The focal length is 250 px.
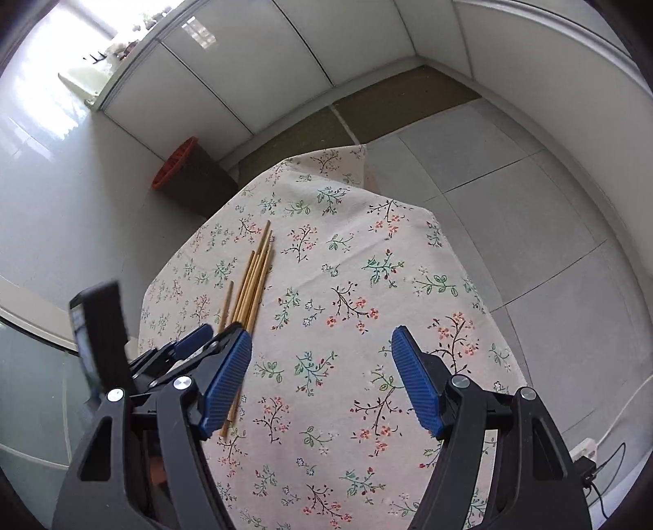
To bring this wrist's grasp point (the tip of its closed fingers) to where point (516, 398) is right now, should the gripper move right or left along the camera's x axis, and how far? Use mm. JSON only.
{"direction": "right", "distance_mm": 67}

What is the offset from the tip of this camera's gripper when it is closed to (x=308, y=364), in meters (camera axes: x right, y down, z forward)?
(-0.015, 0.061, 0.119)

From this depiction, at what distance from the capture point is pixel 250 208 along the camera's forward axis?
0.390 m

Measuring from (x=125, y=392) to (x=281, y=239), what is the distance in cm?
29.3

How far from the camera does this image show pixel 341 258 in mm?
279

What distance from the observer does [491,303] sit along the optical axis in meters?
0.400

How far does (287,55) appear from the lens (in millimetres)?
676

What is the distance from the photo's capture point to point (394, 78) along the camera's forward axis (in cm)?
80.8

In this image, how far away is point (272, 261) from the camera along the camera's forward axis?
1.091ft

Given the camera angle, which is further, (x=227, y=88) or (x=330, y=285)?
(x=227, y=88)

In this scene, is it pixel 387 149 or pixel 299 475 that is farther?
pixel 387 149

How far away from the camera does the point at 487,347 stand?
178 millimetres

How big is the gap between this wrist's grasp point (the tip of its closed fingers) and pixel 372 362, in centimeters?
11.1

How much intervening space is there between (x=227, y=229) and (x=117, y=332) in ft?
1.016

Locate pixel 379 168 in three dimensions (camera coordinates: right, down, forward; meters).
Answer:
(0.163, -0.286, 0.657)

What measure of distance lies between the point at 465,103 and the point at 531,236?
0.523 metres

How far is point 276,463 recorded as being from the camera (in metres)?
0.214

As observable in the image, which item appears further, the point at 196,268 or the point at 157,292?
the point at 157,292

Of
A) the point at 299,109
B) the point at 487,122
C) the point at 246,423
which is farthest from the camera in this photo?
the point at 299,109

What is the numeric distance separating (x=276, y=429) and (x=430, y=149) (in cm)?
72.1

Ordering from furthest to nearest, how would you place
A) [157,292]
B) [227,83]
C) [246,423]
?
[227,83]
[157,292]
[246,423]

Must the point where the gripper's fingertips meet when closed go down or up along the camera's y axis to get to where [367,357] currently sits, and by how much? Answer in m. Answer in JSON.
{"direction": "down", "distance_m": 0.044}

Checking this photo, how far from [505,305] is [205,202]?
1013 mm

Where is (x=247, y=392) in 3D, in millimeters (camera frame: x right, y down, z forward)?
(-89, 147, 269)

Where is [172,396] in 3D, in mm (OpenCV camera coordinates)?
(-48, 40, 62)

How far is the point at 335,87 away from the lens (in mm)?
847

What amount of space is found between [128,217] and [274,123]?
2.317ft
